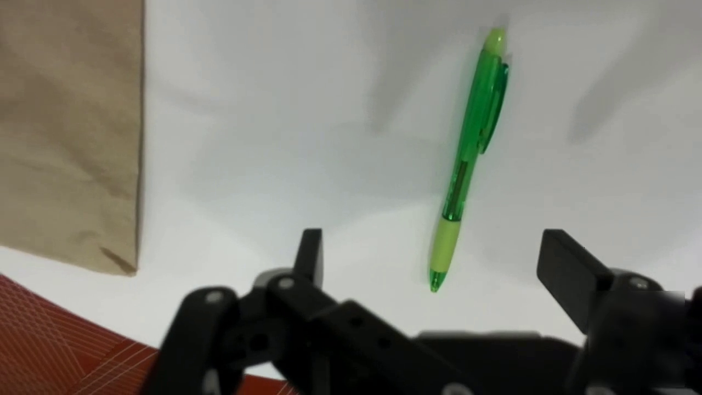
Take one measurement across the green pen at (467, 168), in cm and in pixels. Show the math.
Physical size ≈ 14.7 cm
Endpoints: (438, 288), (503, 27)
Apparent size = √((503 - 438)² + (288 - 27)²) = 269 px
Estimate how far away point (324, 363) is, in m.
0.097
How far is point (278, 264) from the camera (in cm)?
24.9
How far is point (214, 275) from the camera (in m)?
0.257
